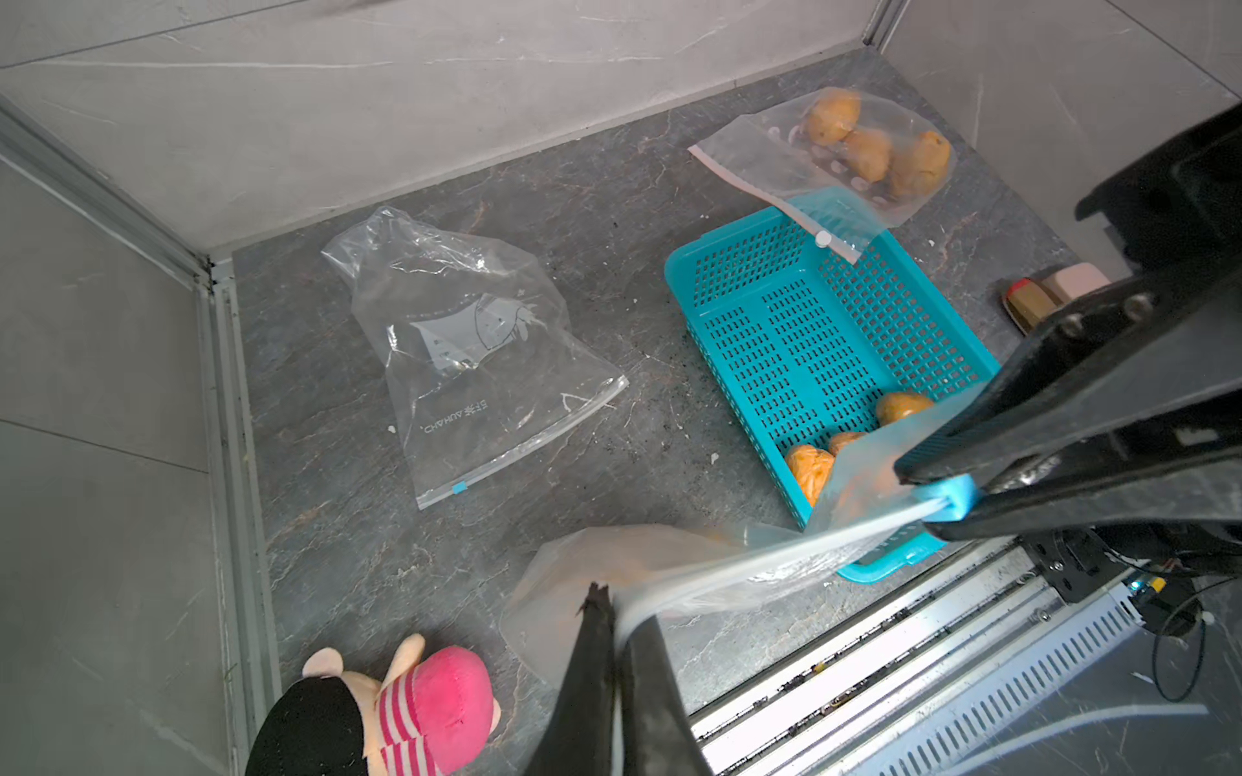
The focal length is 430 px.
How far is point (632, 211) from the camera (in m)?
0.64
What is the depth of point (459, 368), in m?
0.53
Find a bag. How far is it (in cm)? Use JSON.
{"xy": [459, 305], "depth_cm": 54.3}
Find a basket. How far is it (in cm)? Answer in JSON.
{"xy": [812, 332], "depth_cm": 56.7}
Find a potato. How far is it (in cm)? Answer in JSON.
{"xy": [834, 114], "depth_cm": 61.6}
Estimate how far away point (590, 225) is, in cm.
62.7
